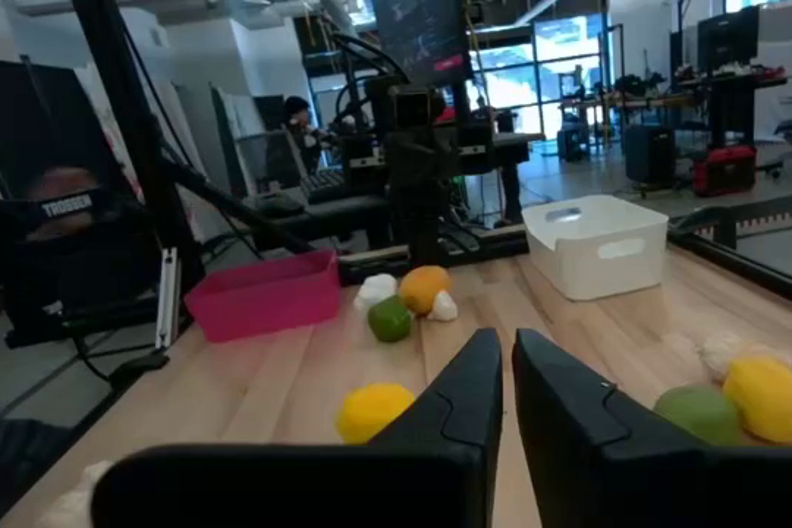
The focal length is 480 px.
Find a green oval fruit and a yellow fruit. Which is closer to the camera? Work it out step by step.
Green oval fruit: at (693, 405), depth: about 31.1 cm
Yellow fruit: at (377, 402), depth: about 35.7 cm
Comparison: 31.1 < 35.7
Answer: green oval fruit
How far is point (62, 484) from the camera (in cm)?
38.7
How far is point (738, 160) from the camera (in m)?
3.921
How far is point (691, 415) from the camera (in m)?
0.306
